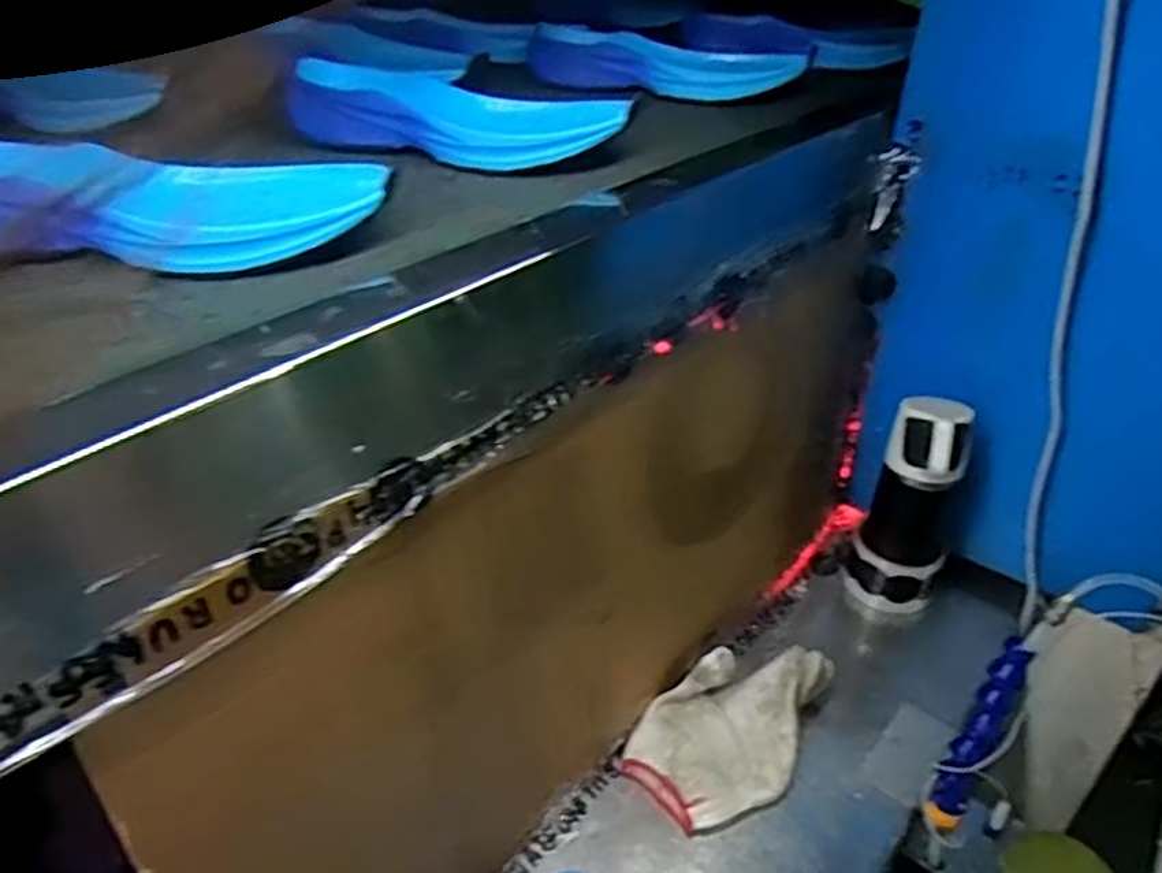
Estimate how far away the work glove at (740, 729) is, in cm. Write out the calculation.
Opposite edges: (819, 651), (667, 814)
Actual size ≈ 17.3 cm
Apparent size = √((819 - 667)² + (814 - 651)²) = 223 px
Focal length ≈ 840 px
Depth = focal length × actual size / apparent size = 840 × 17.3 / 223 = 65.2 cm
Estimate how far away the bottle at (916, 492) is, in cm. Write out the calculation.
Opposite edges: (952, 399), (877, 614)
Actual size ≈ 20.0 cm
Apparent size = √((952 - 877)² + (614 - 399)²) = 228 px
Depth = focal length × actual size / apparent size = 840 × 20.0 / 228 = 73.7 cm
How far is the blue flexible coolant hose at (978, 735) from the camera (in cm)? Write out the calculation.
Opposite edges: (1026, 649), (933, 829)
Actual size ≈ 14.2 cm
Apparent size = √((1026 - 933)² + (829 - 649)²) = 203 px
Depth = focal length × actual size / apparent size = 840 × 14.2 / 203 = 58.8 cm
